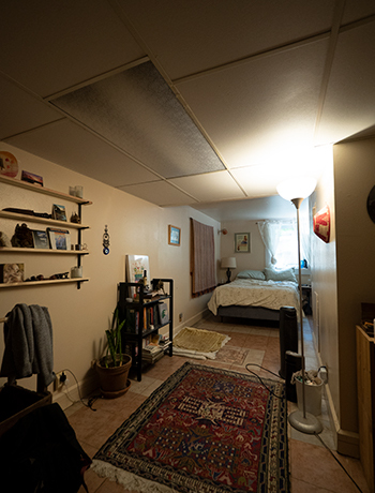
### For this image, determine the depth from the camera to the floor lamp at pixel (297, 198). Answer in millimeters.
2135

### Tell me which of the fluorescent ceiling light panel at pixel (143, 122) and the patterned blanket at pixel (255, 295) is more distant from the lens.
patterned blanket

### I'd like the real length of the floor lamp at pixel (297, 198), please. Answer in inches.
73.9

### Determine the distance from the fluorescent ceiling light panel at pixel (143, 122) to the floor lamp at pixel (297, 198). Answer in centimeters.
122.5

